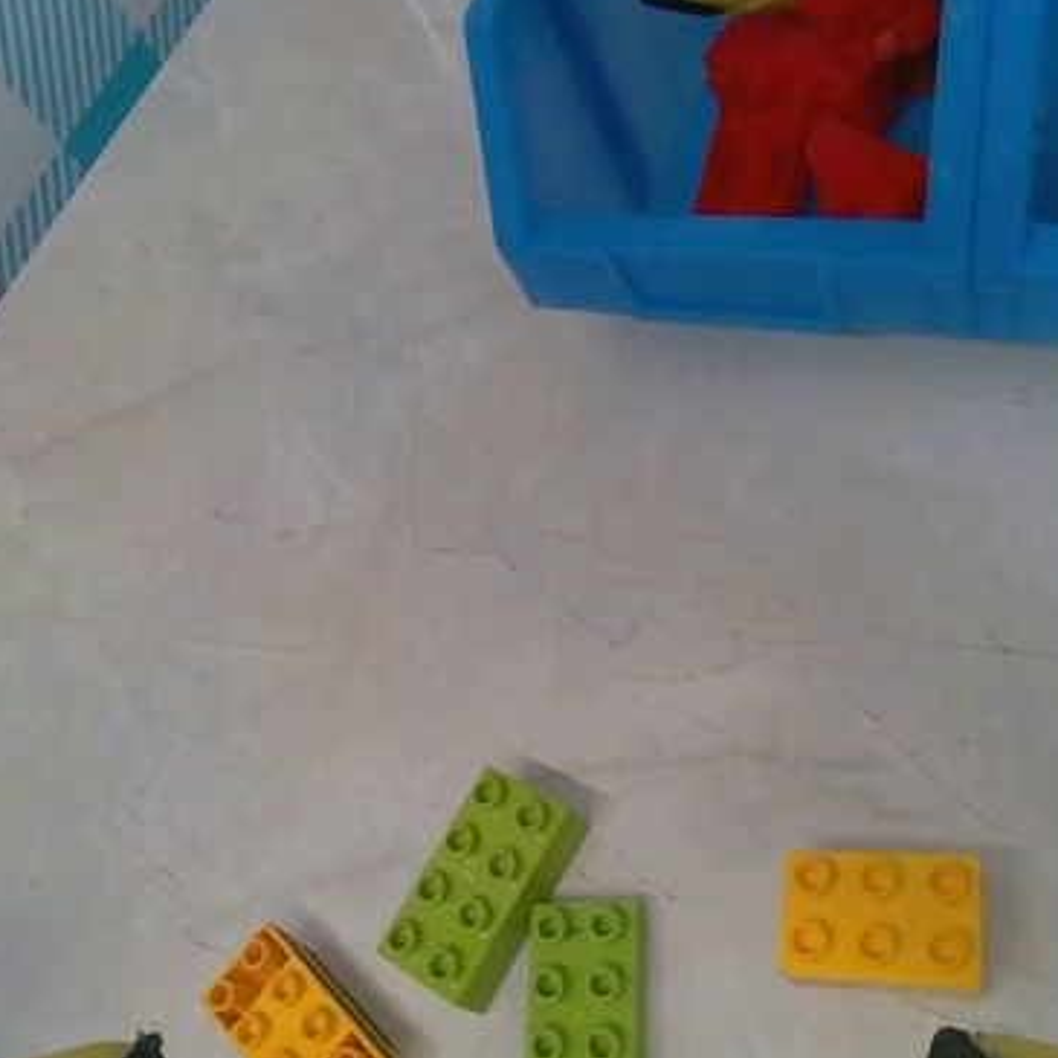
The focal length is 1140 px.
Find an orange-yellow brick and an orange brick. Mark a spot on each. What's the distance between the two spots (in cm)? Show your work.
Orange-yellow brick: pixel (882, 917), depth ≈ 27.8 cm
Orange brick: pixel (300, 1036), depth ≈ 32.4 cm
Offset across the image ≈ 15.8 cm
Depth offset = 32.4 - 27.8 = 4.6 cm
Total distance = sqrt(offset across the image^2 + depth offset^2) = sqrt(15.8^2 + 4.6^2) = 16.5 cm
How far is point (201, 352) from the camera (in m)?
0.506
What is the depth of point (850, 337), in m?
0.371
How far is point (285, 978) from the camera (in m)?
0.334
